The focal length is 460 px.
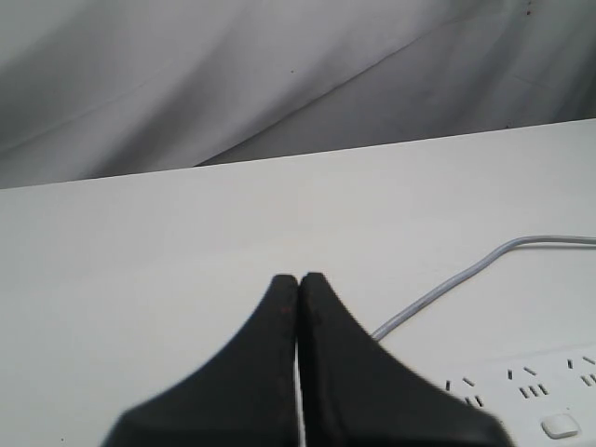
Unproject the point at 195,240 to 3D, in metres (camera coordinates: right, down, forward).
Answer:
(-0.115, 0.043, 0.521)

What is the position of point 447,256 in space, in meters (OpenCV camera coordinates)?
(0.150, 0.053, 0.456)

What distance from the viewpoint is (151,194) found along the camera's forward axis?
2.105 feet

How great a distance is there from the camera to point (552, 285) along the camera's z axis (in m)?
0.406

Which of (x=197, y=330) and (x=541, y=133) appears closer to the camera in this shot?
(x=197, y=330)

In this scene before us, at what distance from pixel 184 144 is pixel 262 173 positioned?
1.133ft

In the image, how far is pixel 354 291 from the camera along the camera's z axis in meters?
0.418

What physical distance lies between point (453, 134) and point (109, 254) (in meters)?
0.858

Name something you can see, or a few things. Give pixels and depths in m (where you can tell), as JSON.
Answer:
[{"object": "power strip", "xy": [540, 384], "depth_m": 0.278}, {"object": "cord", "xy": [447, 288]}]

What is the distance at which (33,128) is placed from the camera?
34.05 inches

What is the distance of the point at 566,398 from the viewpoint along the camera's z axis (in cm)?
26.5

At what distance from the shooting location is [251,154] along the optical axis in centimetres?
100.2

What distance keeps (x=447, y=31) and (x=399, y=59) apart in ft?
0.381

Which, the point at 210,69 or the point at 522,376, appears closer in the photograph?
the point at 522,376

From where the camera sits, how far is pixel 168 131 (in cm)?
93.3

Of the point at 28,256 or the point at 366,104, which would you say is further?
the point at 366,104

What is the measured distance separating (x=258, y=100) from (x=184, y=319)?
2.060ft

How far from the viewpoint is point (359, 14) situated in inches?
36.02
